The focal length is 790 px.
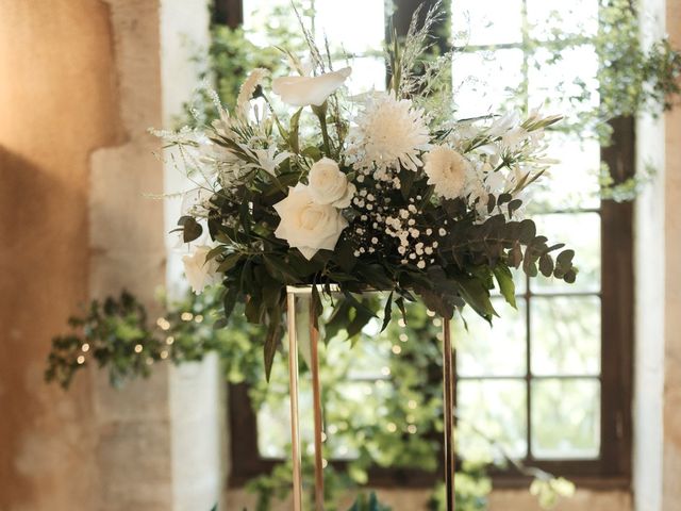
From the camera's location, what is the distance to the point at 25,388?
2365 mm

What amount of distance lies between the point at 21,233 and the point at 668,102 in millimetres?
1914

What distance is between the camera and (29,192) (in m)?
2.34

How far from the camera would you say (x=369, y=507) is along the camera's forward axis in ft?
7.12

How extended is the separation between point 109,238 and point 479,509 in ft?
4.68

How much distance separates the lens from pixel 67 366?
92.6 inches

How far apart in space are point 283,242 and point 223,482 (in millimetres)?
1476

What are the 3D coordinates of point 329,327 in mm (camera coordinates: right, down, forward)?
(-25, 161, 1776)

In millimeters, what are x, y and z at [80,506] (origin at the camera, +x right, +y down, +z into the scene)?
(-794, 765, 2422)

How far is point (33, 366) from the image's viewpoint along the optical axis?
2363 millimetres

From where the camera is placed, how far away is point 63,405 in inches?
94.0

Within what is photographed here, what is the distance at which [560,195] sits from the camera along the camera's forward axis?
246 cm

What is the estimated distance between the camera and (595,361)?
2.63 metres

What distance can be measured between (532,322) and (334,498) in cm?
86

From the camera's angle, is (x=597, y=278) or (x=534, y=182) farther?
(x=597, y=278)

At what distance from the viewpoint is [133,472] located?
2.45m

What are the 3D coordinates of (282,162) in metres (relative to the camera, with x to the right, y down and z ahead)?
(-0.11, -0.18, 1.52)

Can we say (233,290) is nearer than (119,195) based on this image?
Yes

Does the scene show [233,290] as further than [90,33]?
No

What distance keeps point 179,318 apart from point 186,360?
0.42 ft

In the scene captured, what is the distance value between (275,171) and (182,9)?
3.98ft
